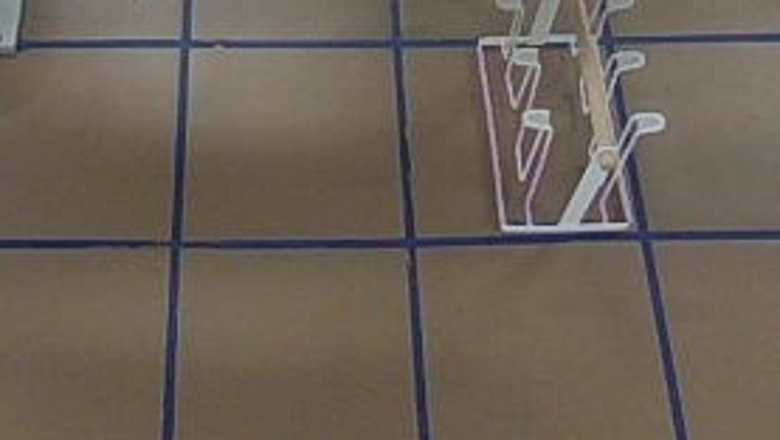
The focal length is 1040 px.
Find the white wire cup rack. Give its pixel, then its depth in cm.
(561, 136), 111.1 cm
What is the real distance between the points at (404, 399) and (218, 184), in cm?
28.9
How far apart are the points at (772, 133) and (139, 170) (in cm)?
68.0
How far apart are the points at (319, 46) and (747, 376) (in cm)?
54.9
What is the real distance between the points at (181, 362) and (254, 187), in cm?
19.5
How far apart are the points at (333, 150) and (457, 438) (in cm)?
31.7
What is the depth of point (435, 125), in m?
1.124
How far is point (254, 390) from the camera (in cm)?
98.8
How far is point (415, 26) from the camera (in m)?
1.190
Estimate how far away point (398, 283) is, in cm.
103.7
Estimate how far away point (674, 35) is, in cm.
118.1
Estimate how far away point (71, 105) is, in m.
1.143
